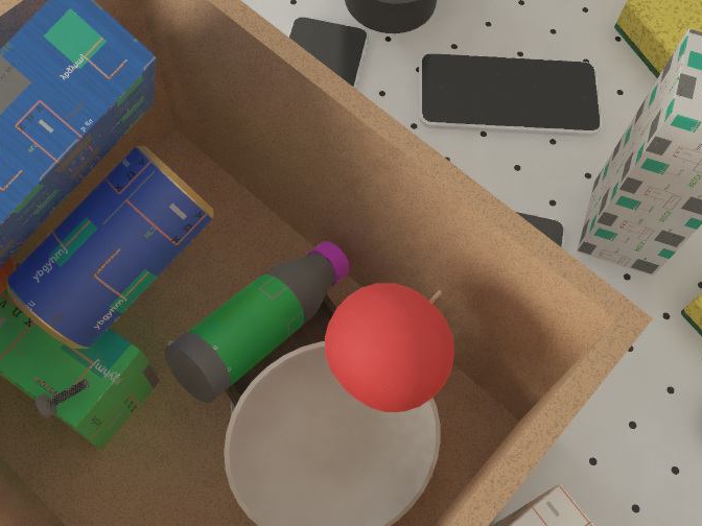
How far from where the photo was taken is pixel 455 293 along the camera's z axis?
0.535 m

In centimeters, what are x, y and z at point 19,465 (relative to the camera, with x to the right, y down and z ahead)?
(-23.5, 14.4, 58.8)

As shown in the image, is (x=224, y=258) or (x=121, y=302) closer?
(x=121, y=302)

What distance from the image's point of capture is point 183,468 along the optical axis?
591mm

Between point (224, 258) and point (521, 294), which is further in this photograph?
point (224, 258)

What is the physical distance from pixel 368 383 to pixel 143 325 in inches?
10.30

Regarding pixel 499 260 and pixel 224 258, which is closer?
pixel 499 260

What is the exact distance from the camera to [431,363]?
0.434m

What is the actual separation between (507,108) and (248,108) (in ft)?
0.868

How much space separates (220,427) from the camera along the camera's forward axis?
604 mm

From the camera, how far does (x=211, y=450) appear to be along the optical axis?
597 mm

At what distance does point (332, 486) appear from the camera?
0.539 metres

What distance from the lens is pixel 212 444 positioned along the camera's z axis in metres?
0.599

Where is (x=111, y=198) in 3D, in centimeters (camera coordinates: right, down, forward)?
(-14.5, -3.9, 50.1)

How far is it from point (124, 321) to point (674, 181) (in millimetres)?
412

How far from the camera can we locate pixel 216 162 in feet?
2.271

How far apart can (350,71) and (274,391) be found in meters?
0.336
